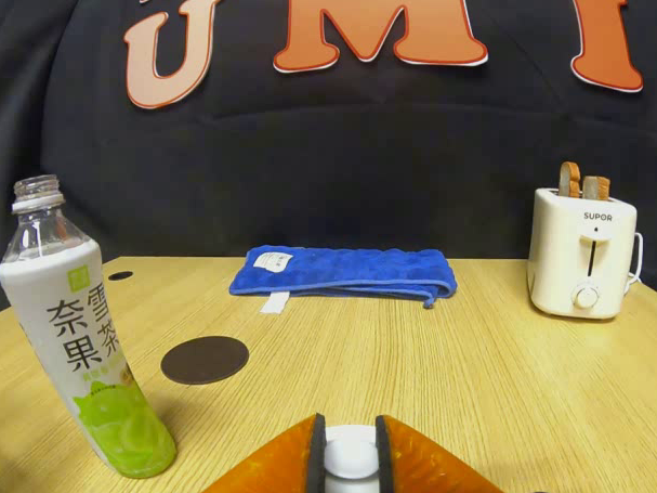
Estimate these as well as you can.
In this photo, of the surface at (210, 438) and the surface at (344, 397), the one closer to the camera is the surface at (210, 438).
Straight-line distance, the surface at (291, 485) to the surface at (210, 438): 0.153 metres.
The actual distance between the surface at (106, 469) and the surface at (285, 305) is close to 0.334 metres.
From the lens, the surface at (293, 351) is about 0.333 metres away.
